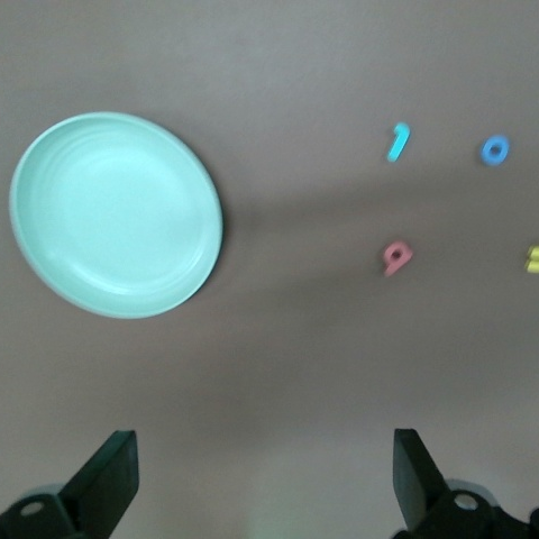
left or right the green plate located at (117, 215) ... left
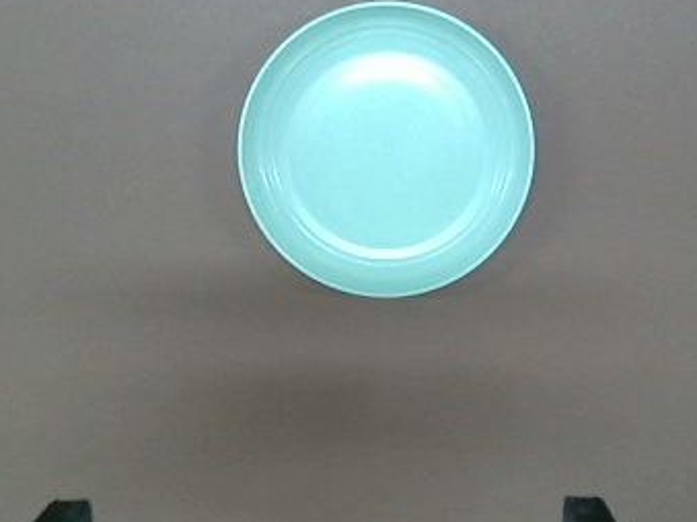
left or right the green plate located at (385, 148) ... right
